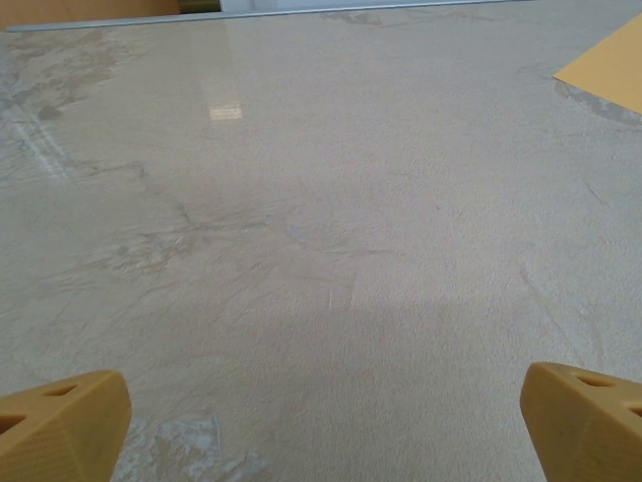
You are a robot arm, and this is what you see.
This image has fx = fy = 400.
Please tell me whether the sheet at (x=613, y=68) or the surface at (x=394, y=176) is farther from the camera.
The sheet at (x=613, y=68)
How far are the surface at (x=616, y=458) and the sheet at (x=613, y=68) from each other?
Roughly 32.2 cm
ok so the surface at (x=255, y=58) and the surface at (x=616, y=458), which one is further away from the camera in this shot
The surface at (x=255, y=58)
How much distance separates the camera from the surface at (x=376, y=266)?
Roughly 19.0 cm
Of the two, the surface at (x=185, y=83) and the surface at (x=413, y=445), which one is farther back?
The surface at (x=185, y=83)
